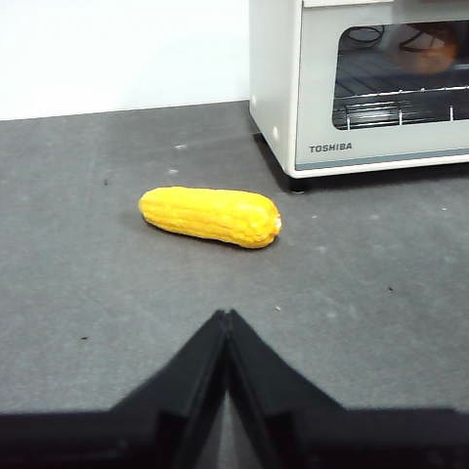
Q1. Looking at the gripper, is the corn off to its left or its right?
A1. right

Q2. find the forward offset of the corn from the fingertips along the tool axis
Report lengths in inches. Leave out the unit.
A2. 9.1

